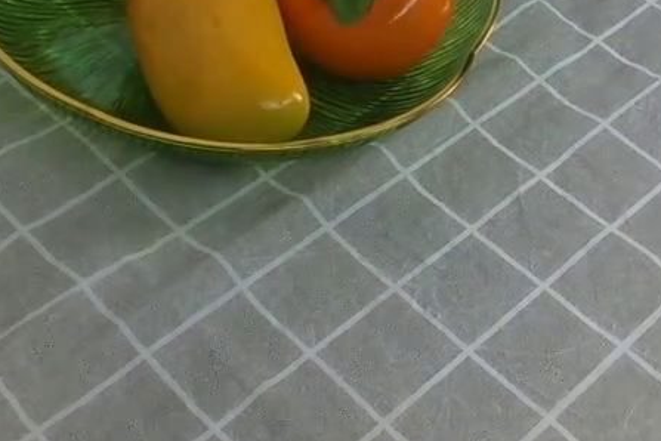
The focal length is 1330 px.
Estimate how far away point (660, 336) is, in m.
0.55
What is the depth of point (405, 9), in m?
0.57
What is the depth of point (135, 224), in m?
0.56
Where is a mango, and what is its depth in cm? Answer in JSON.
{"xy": [221, 70], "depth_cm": 54.3}
